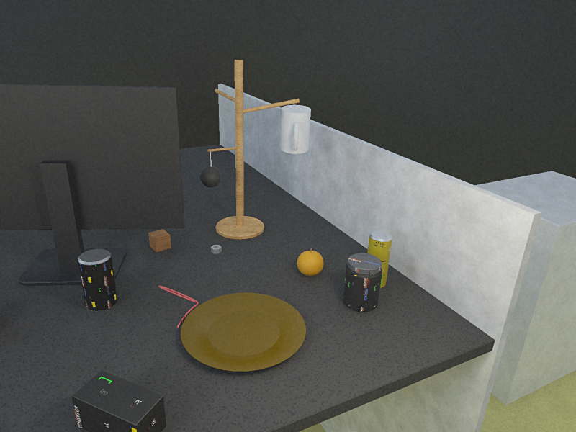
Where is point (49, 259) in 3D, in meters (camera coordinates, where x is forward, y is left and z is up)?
(1.162, 0.604, -0.110)

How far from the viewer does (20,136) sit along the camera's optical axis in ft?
3.31

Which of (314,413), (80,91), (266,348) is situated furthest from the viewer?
(80,91)

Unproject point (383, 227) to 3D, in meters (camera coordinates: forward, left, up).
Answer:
(1.216, -0.253, -0.031)

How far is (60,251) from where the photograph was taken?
3.605ft

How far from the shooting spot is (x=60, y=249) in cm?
109.6

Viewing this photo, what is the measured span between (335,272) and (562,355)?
4.492ft

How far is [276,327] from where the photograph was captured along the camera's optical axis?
0.95 meters

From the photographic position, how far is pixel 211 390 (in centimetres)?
79.3

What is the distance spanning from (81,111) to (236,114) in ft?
1.29

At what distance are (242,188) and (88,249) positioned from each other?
44.5cm

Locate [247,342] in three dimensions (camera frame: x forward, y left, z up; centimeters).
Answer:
(90.6, 8.0, -24.9)

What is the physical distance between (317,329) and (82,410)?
18.09 inches

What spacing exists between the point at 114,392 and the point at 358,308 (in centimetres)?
52.6

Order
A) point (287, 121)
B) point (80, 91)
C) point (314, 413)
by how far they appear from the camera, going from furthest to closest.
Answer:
point (287, 121) > point (80, 91) > point (314, 413)

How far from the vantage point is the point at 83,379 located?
2.645 ft

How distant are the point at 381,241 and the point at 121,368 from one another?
1.977ft

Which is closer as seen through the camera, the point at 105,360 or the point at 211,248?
the point at 105,360

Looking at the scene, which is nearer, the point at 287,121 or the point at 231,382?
the point at 231,382

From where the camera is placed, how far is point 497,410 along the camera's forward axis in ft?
6.05

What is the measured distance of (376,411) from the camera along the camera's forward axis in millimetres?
1388

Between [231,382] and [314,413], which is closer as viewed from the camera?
[314,413]

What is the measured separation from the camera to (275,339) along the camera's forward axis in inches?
36.11
